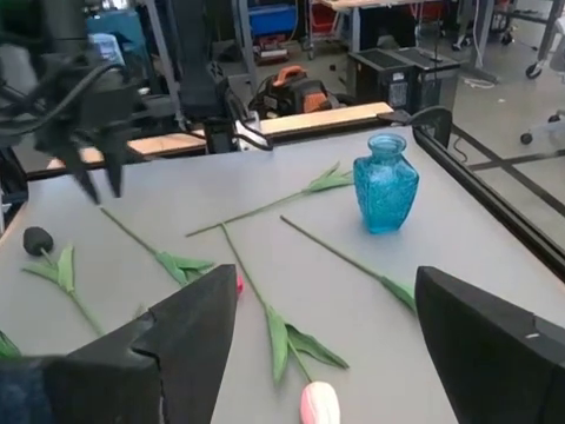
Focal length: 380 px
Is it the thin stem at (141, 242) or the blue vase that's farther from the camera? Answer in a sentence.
The thin stem sits farther back.
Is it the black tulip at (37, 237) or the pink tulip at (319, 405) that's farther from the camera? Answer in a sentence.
The black tulip sits farther back.
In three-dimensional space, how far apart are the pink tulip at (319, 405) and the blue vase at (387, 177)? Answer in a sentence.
The distance is about 27 cm.
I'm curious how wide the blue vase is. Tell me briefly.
8 cm, roughly.
